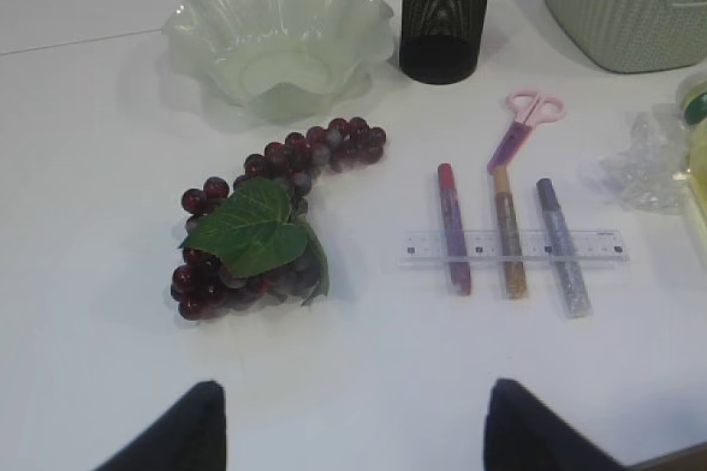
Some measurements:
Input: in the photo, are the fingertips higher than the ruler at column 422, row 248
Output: no
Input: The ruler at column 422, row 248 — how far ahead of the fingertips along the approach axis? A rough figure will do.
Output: about 319 millimetres
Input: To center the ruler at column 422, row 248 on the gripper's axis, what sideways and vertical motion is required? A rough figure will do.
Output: 55 millimetres right, 75 millimetres down
